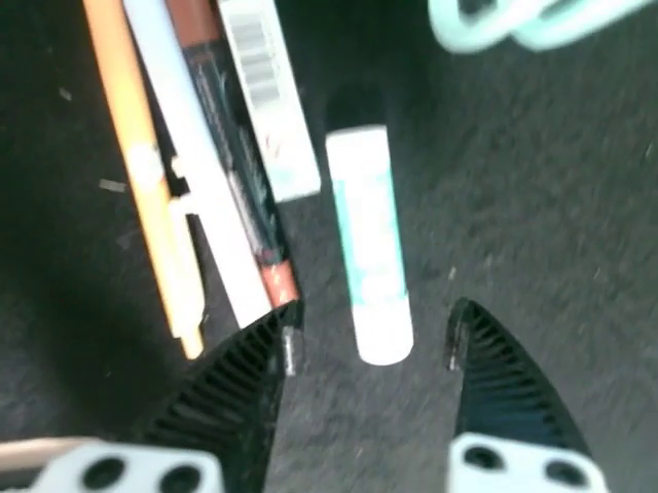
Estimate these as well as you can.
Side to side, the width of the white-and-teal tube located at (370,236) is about 0.021 m.
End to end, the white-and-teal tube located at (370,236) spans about 0.093 m.
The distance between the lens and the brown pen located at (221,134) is 0.157 m.
